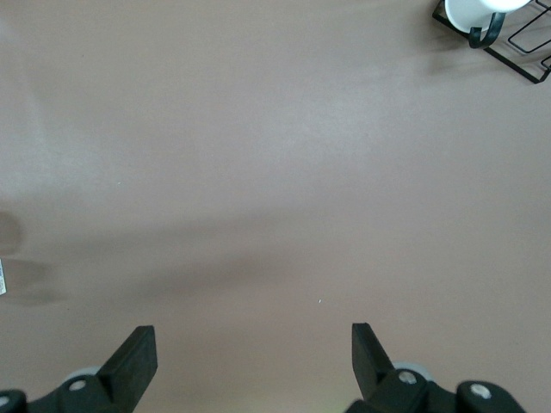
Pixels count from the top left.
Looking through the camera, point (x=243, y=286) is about 637 mm away.
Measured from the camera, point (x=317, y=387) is 665 mm away.
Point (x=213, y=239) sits 626 mm from the camera.
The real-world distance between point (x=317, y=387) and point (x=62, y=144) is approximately 676 mm.
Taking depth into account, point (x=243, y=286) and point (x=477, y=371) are 494 mm apart.
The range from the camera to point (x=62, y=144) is 604 mm.
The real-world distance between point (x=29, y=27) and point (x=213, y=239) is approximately 488 mm.
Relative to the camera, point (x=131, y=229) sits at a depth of 625 mm.
